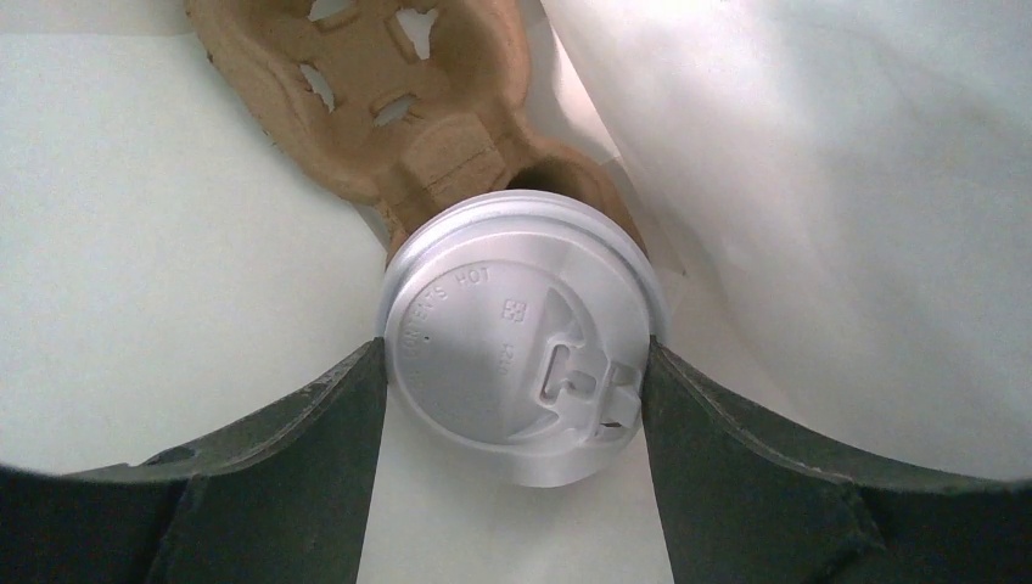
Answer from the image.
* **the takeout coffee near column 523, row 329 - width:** 8 centimetres
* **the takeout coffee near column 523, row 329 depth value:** 14 centimetres
